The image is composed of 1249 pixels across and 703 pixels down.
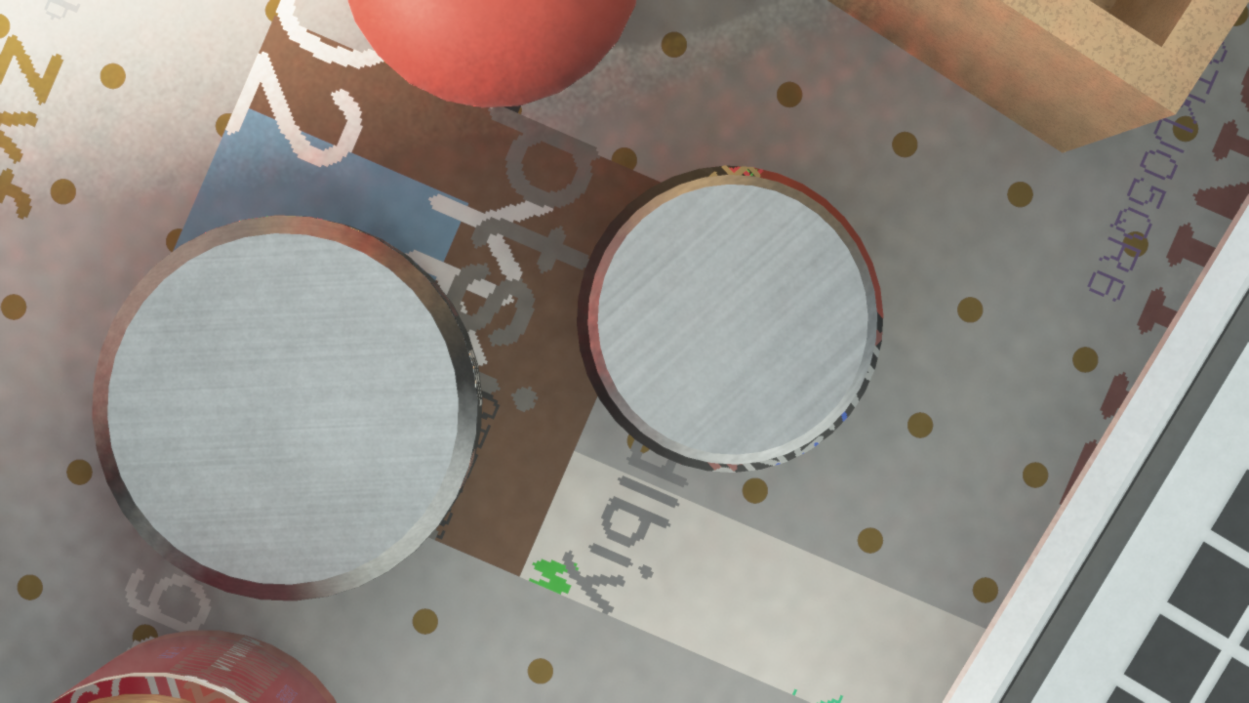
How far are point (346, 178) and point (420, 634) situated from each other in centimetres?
10.6

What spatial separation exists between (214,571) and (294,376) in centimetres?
4.6

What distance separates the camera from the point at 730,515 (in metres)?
0.825

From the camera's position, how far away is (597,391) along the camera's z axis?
29.20 inches

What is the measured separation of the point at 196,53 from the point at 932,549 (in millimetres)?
203

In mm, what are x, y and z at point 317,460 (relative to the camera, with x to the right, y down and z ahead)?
(-67, 24, 790)

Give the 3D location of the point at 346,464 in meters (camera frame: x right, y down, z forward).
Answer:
(-0.061, 0.025, 0.790)

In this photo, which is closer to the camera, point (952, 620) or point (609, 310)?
point (609, 310)

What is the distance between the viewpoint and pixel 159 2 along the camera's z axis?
2.702 ft

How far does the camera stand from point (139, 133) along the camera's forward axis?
32.44 inches

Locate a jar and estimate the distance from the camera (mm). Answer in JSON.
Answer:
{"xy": [730, 318], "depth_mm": 722}

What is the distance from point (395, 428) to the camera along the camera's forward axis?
79.0cm

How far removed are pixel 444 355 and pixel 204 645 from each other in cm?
8.2

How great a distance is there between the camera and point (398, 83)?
2.703ft

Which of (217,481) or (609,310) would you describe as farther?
(217,481)

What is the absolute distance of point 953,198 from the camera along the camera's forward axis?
0.824 meters

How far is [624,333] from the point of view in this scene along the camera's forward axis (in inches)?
28.43
